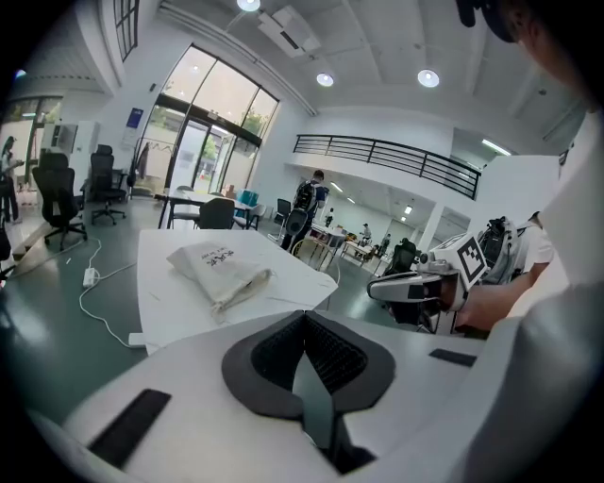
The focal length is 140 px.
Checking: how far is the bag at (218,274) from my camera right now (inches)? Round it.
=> 15
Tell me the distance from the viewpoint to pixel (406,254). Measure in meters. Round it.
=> 2.36
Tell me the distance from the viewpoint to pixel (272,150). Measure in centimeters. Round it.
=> 473
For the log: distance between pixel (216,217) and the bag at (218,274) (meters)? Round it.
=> 1.43
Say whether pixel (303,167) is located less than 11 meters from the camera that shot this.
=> Yep
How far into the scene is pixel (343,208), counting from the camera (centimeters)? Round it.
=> 620
